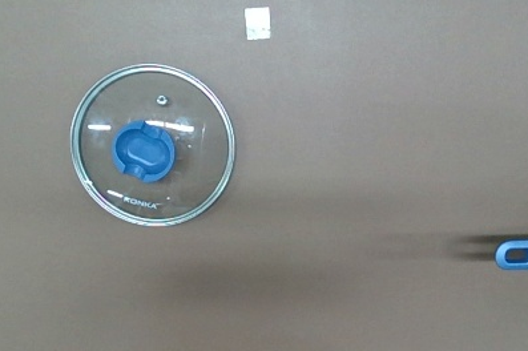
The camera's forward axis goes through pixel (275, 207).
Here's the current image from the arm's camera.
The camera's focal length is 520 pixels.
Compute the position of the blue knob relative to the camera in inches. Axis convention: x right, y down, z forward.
(-5.1, -2.3, 19.7)
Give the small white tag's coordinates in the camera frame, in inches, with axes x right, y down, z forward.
(-0.7, -7.6, 20.5)
